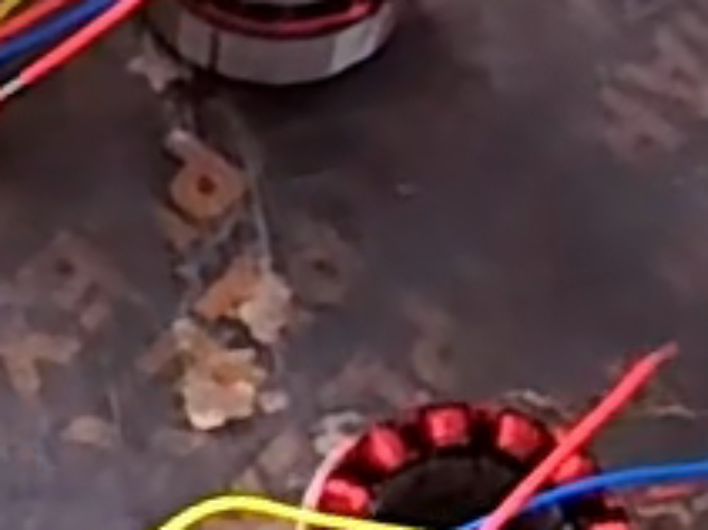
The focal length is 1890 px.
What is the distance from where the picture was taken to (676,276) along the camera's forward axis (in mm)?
588

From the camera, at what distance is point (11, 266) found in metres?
0.559

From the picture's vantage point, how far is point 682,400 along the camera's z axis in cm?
56.5

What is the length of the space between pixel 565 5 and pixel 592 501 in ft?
0.645

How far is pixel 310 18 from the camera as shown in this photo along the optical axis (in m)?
0.584

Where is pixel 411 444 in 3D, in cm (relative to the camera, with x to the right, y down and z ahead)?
(1.5, 4.8, 50.9)

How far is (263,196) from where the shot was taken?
1.917ft

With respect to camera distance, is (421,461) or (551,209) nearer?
(421,461)

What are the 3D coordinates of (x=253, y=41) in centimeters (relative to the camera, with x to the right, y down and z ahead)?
(-3.1, -6.9, 58.5)

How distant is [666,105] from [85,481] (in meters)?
0.227

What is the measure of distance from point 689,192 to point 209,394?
168mm

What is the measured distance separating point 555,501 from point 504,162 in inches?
5.41

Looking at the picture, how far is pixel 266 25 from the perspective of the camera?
58.2 centimetres

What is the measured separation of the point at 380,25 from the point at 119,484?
0.180 meters

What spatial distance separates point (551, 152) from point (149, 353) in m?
0.148

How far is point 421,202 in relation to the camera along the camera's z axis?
0.591 metres

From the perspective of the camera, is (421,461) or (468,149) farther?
(468,149)

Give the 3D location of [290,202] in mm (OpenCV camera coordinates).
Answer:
(-20, -19, 585)

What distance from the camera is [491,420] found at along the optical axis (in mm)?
515

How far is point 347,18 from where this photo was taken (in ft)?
1.922
